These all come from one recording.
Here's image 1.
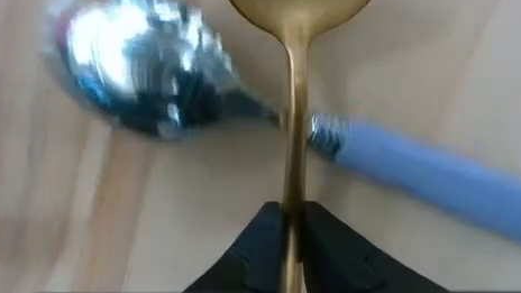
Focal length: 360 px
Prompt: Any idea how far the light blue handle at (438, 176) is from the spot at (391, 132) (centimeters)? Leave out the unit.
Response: 1.9

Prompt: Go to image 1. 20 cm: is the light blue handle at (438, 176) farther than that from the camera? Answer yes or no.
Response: No

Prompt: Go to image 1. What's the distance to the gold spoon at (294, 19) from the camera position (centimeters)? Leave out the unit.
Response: 8.8

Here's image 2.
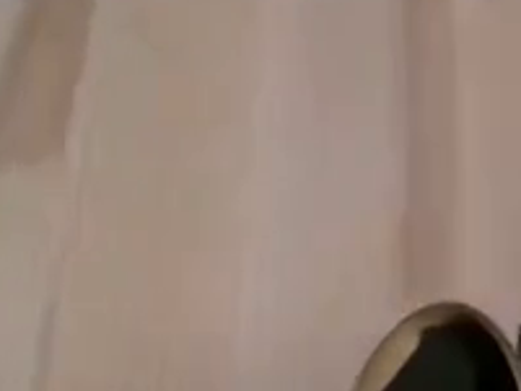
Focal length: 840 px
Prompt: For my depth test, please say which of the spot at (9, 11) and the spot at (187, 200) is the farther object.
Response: spot at (9, 11)

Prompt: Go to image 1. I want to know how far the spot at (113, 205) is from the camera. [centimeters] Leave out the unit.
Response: 10.4

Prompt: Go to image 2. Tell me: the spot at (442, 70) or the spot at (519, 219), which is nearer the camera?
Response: spot at (519, 219)

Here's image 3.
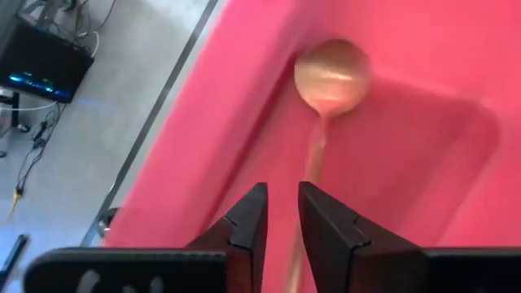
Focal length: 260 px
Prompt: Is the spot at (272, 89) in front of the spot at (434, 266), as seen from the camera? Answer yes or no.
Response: No

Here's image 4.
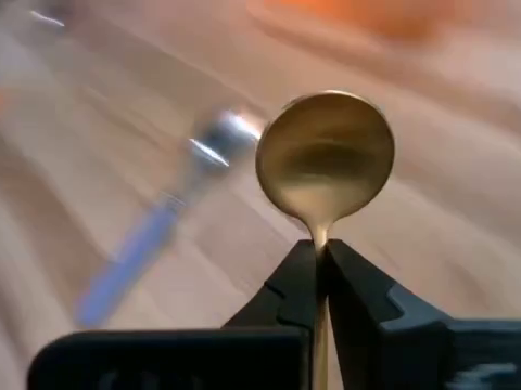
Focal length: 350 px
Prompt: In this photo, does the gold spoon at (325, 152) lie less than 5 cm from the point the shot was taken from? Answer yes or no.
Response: No

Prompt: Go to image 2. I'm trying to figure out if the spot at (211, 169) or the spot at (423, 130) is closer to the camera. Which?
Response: spot at (423, 130)

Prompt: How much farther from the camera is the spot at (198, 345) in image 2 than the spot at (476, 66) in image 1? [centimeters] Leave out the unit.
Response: 5.4

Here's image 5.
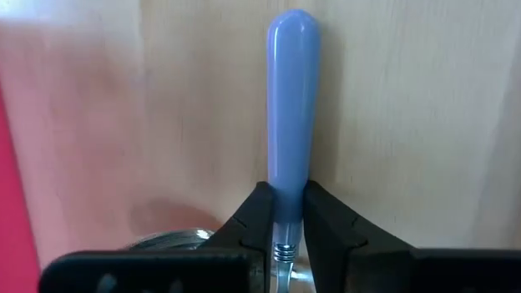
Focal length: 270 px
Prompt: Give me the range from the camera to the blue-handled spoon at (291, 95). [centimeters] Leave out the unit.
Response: 9.1

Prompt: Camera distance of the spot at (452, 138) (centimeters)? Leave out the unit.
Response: 9.8

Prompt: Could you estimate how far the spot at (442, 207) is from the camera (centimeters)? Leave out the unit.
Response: 10.4

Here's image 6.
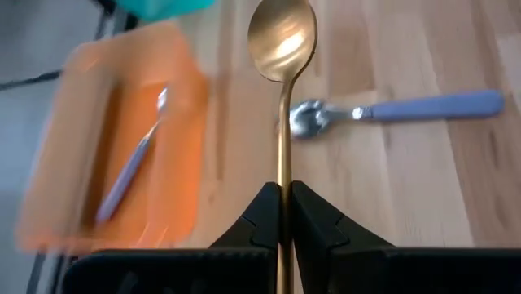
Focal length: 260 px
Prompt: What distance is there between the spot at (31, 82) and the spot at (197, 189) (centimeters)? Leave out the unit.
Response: 252.3

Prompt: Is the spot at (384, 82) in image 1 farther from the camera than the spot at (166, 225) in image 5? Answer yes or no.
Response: No

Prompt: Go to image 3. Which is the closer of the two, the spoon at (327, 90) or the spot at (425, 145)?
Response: spot at (425, 145)

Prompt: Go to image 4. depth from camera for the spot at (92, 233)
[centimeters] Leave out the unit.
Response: 24.5

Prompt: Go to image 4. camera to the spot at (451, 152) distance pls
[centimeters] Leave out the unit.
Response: 16.0

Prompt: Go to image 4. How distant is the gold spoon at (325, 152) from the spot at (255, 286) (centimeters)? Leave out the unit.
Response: 9.7

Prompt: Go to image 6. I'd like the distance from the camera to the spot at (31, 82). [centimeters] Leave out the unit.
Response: 200.4

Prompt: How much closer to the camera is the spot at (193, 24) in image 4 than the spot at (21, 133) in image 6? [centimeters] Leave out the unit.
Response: 155.7

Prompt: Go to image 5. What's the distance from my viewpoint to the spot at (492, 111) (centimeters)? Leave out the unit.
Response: 9.4

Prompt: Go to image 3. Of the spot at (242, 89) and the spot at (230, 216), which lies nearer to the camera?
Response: spot at (230, 216)

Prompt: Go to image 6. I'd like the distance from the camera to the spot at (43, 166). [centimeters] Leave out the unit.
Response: 22.6

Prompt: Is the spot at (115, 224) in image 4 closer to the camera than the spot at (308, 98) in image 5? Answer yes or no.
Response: No

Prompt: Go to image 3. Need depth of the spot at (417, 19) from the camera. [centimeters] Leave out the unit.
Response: 14.0

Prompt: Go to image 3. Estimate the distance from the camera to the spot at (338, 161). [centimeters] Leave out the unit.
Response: 15.0

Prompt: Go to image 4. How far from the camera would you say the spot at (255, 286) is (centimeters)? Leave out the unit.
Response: 18.0

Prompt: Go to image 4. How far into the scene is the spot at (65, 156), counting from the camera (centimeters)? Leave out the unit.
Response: 28.9

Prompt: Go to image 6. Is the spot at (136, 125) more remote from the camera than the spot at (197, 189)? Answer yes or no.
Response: Yes

